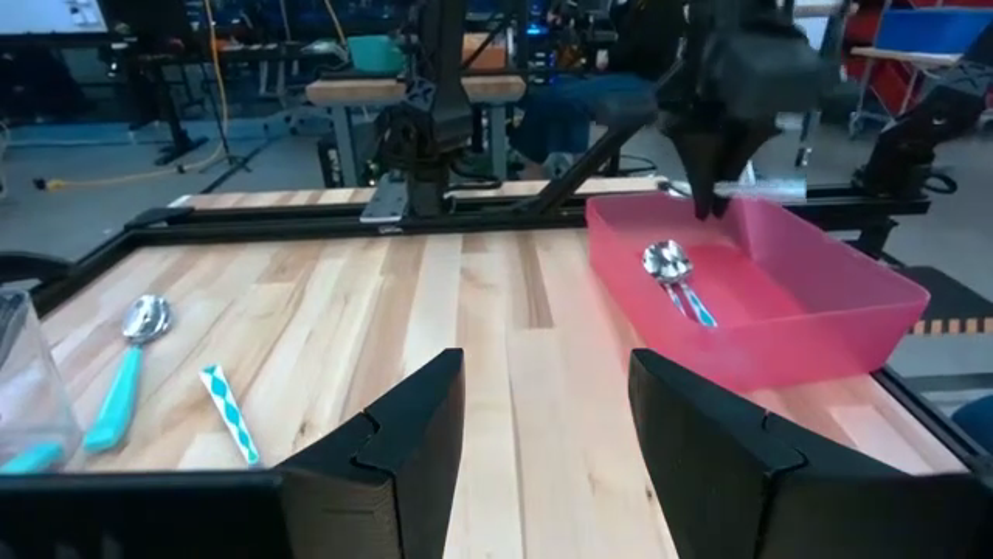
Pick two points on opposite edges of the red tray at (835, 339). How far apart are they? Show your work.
Actual span ≈ 29.5 cm
Opposite edges: (587, 203), (877, 369)
Span in the image = sqrt((877 - 587)^2 + (369 - 203)^2) = 334 px
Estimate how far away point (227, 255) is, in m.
0.591
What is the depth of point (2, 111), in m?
4.130
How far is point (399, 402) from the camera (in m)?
0.078
